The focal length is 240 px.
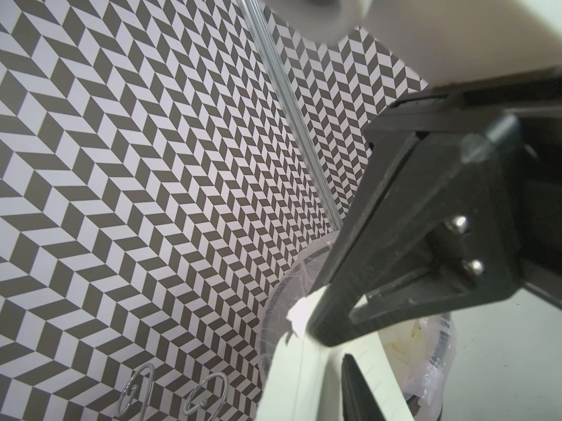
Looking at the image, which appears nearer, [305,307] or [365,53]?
[305,307]

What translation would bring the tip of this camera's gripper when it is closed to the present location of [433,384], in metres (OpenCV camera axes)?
(0.112, 0.076, 0.080)

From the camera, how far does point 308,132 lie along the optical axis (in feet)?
2.15

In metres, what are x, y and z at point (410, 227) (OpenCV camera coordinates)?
(0.040, 0.005, 0.068)

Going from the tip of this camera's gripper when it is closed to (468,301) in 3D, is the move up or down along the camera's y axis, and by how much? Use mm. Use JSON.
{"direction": "up", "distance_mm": 24}

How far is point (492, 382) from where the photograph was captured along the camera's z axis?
1.103ft

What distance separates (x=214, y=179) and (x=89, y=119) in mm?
179

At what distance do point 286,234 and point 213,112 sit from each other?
29.8 centimetres

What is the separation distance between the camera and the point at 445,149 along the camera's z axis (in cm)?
6.3

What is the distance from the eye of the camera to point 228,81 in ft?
1.61

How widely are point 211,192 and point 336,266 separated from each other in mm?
394

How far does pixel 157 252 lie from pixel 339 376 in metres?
0.36

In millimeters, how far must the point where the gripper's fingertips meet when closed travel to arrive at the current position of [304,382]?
12

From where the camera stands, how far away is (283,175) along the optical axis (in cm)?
60.4

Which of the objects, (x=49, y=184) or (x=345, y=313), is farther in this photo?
(x=49, y=184)

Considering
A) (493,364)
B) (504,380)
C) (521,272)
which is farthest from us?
(493,364)

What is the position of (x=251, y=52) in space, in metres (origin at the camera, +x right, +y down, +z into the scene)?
(-0.059, -0.321, 0.545)

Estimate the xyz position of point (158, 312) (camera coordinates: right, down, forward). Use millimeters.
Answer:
(-184, 147, 373)

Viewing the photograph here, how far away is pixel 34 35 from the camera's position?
30.6 cm

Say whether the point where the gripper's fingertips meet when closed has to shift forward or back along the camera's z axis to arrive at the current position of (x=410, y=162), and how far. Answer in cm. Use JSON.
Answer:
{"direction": "back", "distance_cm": 1.8}

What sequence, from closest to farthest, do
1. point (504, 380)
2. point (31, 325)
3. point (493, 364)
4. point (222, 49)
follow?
point (31, 325) → point (504, 380) → point (493, 364) → point (222, 49)

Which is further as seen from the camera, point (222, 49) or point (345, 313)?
point (222, 49)

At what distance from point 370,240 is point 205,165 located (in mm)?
411

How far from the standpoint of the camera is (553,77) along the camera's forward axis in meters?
0.05

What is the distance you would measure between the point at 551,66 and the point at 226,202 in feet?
1.48

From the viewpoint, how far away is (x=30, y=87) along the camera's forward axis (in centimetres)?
30.0

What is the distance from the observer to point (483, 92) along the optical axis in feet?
0.24
